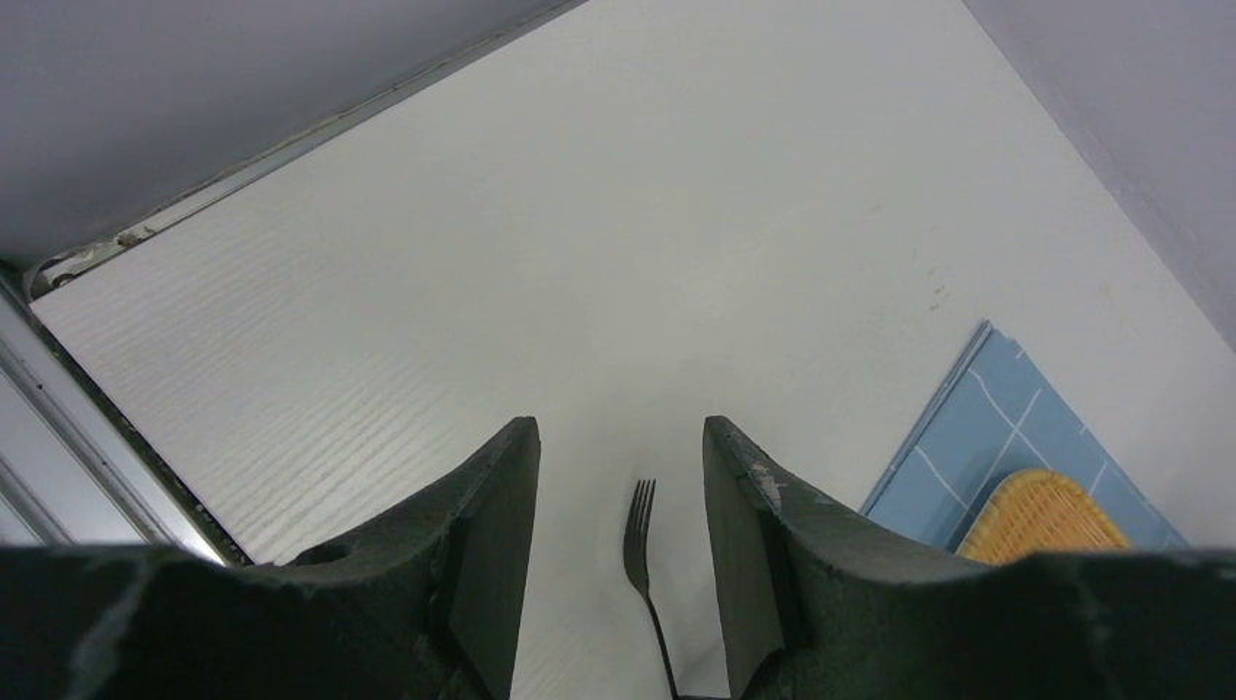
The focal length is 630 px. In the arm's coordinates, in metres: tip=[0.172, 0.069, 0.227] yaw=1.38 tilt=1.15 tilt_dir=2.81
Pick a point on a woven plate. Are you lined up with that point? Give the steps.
Woven plate: pixel (1041, 514)
Going straight down, the gripper lands at: (500, 476)
Error right in the image ≈ 0.384 m
Error up in the image ≈ -0.024 m
Image right, in the arm's axes = (cos(yaw), sin(yaw)) = (cos(1.38), sin(1.38)) = (0.190, 0.982)
Image up, in the arm's axes = (-sin(yaw), cos(yaw)) = (-0.982, 0.190)
Move = error right × image right + error up × image up = 0.384 × (0.190, 0.982) + (-0.024) × (-0.982, 0.190) = (0.097, 0.373) m
Target = tip + move = (0.172, 0.069) + (0.097, 0.373) = (0.269, 0.442) m
Distance to move = √(0.097² + 0.373²) = 0.385 m
Lined up (within 0.02 m)? 0.385 ≥ 0.02, so no
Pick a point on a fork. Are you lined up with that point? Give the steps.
Fork: pixel (642, 502)
Going straight down, the gripper lands at: (500, 476)
Error right in the image ≈ 0.084 m
Error up in the image ≈ -0.014 m
Image right, in the arm's axes = (cos(yaw), sin(yaw)) = (cos(1.38), sin(1.38)) = (0.190, 0.982)
Image up, in the arm's axes = (-sin(yaw), cos(yaw)) = (-0.982, 0.190)
Move = error right × image right + error up × image up = 0.084 × (0.190, 0.982) + (-0.014) × (-0.982, 0.190) = (0.030, 0.080) m
Target = tip + move = (0.172, 0.069) + (0.030, 0.080) = (0.202, 0.149) m
Distance to move = √(0.030² + 0.080²) = 0.085 m
Lined up (within 0.02 m)? 0.085 ≥ 0.02, so no
